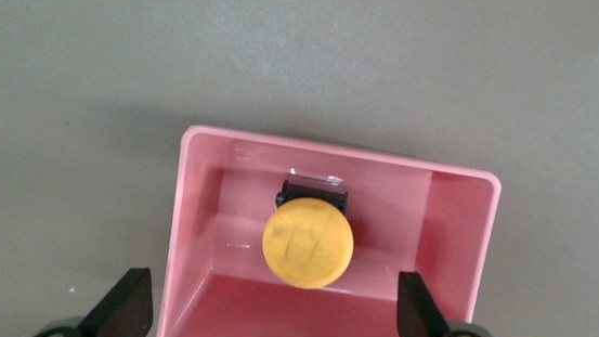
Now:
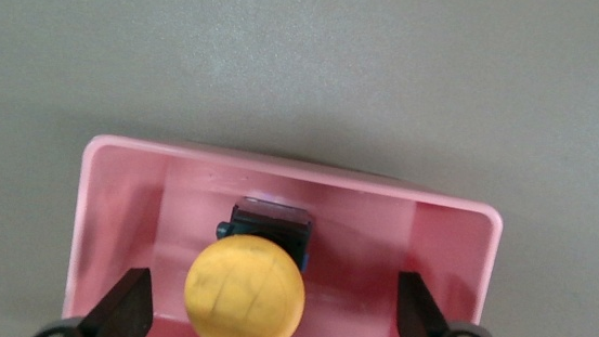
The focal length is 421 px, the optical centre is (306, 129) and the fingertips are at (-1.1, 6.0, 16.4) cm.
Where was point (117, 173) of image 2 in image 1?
[200, 157]
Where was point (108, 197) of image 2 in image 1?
[195, 177]
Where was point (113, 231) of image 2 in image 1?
[195, 204]
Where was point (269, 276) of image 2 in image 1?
[327, 227]
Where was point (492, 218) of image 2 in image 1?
[493, 183]
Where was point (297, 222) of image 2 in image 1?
[336, 192]
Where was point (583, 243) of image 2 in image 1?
[570, 206]
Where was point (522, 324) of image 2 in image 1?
[519, 275]
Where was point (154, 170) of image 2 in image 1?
[222, 154]
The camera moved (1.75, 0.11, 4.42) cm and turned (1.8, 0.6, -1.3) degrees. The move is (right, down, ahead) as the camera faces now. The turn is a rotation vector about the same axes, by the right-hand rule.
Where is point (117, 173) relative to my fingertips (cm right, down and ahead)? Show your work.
In image 1: (200, 157)
Lens distortion: small
With the camera's turn undone = (200, 157) rotated by (-1.8, -0.6, 1.3) degrees = (194, 168)
Shift in x = 194 - 117 = 77 px
Pixels from centre = 194 - 306 = -112 px
Depth = (focal length · move right - pixels from centre · move ahead) / shift = (421 · 1.75 - (-112) · 4.42) / 77 = (736.75 - (-495.04)) / 77 = 1231.79 / 77 = 16.0 cm
Right of the camera = (x - centre x) · depth / focal length = (117 - 306) · 16.0 / 421 = -7.2 cm
Down from the camera = (y - centre y) · depth / focal length = (173 - 129) · 16.0 / 421 = 1.7 cm
From the fingertips = (right, down, depth) - fingertips = (-7.2, 1.7, 16.0) - (-1.1, 6.0, 16.4) = (-6.1, -4.3, -0.4) cm
Between the fingers? no
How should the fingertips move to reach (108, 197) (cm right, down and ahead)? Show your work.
In image 1: (195, 177)
Lens distortion: small
With the camera's turn undone = (195, 177) rotated by (-1.8, -0.6, 1.3) degrees = (189, 188)
Shift in x = 189 - 108 = 81 px
Pixels from centre = 189 - 306 = -117 px
Depth = (focal length · move right - pixels from centre · move ahead) / shift = (421 · 1.75 - (-117) · 4.42) / 81 = (736.75 - (-517.14)) / 81 = 1253.89 / 81 = 15.5 cm
Right of the camera = (x - centre x) · depth / focal length = (108 - 306) · 15.5 / 421 = -7.3 cm
Down from the camera = (y - centre y) · depth / focal length = (197 - 129) · 15.5 / 421 = 2.5 cm
From the fingertips = (right, down, depth) - fingertips = (-7.3, 2.5, 15.5) - (-1.1, 6.0, 16.4) = (-6.2, -3.5, -0.9) cm
Between the fingers? no
